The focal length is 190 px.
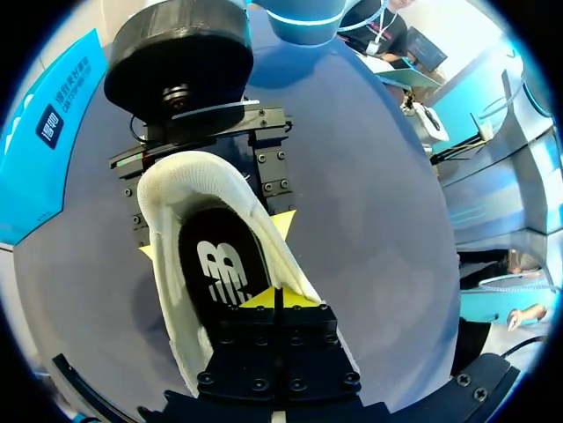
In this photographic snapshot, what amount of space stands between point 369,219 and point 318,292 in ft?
0.346

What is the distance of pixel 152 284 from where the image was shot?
0.460 ft

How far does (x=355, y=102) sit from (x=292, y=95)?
4.71 inches

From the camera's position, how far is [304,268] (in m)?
0.178

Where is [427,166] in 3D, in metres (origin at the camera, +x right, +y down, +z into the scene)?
(0.293, -0.099, 0.275)

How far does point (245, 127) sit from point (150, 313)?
0.611ft

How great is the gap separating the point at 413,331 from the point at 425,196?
0.742 feet

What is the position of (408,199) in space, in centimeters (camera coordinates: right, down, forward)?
(19.8, -2.5, 23.6)

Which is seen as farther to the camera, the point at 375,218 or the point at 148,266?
the point at 375,218

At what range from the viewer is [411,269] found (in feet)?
0.691

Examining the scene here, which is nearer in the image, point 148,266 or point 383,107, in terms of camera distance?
point 148,266

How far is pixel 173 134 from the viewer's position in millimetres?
96

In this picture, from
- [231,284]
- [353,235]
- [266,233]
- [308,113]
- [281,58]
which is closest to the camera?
[266,233]

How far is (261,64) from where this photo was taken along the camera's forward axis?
23.6cm

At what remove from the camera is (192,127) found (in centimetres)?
9.7

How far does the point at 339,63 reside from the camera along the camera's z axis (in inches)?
11.47

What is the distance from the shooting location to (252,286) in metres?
0.124

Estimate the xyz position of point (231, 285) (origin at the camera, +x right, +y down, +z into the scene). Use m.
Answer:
(-0.034, 0.049, 0.123)

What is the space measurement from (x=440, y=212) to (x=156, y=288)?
44.7cm

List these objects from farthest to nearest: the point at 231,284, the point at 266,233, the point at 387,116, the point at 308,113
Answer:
the point at 387,116 > the point at 308,113 > the point at 231,284 > the point at 266,233

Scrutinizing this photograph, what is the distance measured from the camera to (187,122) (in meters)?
0.095

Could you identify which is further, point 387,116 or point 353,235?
point 387,116

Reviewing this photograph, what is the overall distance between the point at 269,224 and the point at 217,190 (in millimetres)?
28
